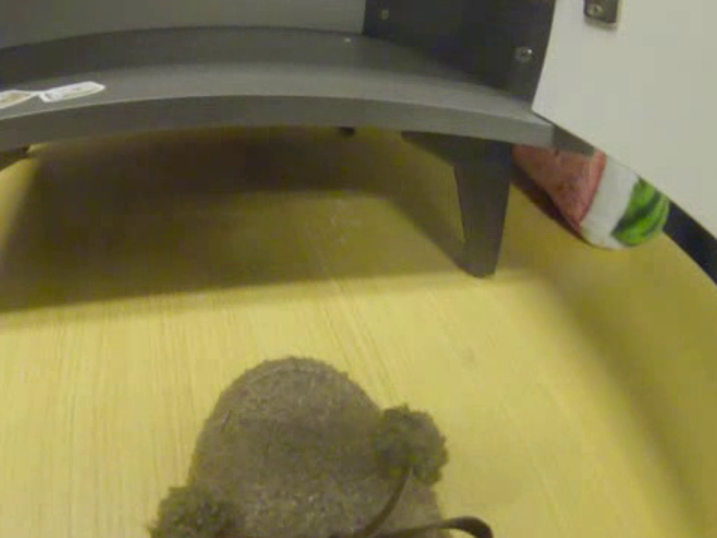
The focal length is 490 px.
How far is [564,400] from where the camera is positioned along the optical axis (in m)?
0.230

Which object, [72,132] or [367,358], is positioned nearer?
[72,132]

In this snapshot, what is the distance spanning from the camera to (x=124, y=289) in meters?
0.236

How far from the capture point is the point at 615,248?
1.274 ft

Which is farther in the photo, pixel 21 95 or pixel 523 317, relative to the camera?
pixel 523 317

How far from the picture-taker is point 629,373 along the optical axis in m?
0.260

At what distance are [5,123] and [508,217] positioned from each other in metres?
0.343

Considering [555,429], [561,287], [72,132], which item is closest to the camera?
[72,132]

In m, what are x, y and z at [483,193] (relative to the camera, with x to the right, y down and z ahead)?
(0.075, -0.053, 0.286)

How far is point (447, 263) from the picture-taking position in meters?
0.309

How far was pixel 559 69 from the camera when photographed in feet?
0.633

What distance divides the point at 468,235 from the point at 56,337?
0.793 feet

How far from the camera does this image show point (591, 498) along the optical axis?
0.597 ft

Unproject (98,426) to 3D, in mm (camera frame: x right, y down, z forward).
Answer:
(-101, 69, 165)

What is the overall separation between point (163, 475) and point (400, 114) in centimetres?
18.5

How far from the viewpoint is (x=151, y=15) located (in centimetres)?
36.2

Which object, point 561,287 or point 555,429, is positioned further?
point 561,287

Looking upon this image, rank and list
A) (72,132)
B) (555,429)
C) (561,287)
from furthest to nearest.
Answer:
1. (561,287)
2. (555,429)
3. (72,132)

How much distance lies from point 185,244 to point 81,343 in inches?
3.95

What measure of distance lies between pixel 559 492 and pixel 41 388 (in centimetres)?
23.4

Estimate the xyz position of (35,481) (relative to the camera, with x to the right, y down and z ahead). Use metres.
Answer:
(-0.117, 0.087, 0.136)

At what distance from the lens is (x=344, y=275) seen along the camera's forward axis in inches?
10.95

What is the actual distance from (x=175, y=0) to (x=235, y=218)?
0.263 m
